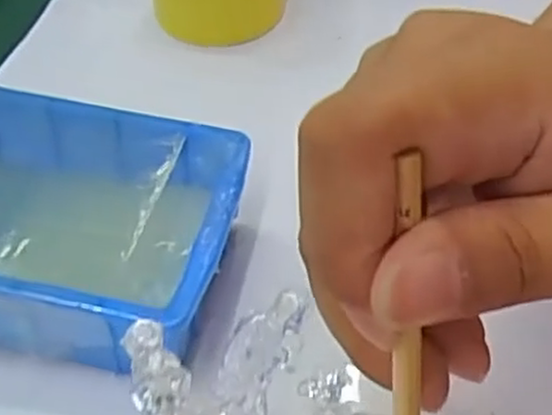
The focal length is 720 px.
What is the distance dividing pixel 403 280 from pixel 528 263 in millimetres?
25

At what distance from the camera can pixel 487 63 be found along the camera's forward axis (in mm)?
126

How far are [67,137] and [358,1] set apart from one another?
0.228 m

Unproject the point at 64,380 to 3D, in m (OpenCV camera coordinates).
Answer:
(-0.078, 0.063, 0.281)

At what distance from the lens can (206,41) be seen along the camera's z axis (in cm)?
43.7

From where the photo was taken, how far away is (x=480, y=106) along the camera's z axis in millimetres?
123

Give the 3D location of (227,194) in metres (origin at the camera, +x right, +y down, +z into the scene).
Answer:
(-0.018, -0.005, 0.275)

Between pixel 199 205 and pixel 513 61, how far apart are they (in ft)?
0.674

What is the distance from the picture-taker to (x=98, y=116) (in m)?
0.307

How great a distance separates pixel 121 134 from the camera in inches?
12.21

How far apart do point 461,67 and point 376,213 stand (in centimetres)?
3.1

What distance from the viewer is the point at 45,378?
0.281 metres

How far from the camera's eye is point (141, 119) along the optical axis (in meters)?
0.304

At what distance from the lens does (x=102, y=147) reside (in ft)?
1.033

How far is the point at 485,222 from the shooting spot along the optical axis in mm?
129

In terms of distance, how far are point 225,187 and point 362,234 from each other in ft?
0.521

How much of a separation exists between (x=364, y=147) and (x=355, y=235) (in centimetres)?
1.5

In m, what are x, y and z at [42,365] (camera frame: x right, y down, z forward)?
(-0.086, 0.058, 0.283)
